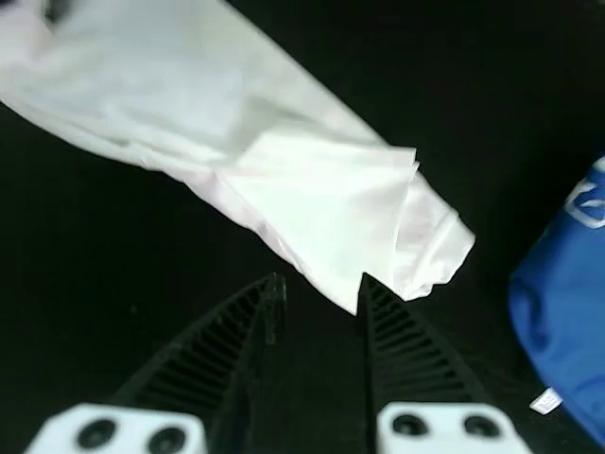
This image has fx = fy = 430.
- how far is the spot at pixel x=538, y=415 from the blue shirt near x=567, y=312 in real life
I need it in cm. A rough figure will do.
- Roughly 10 centimeters.
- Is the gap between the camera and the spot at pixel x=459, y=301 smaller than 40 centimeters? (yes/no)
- yes
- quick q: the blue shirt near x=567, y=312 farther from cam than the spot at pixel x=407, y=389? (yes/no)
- yes
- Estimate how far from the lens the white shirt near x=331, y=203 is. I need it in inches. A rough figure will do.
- Roughly 12 inches from the viewpoint.
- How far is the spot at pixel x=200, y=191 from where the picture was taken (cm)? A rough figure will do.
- Close to 30 centimeters.
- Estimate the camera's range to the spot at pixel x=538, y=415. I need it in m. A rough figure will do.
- I'd estimate 0.32 meters.
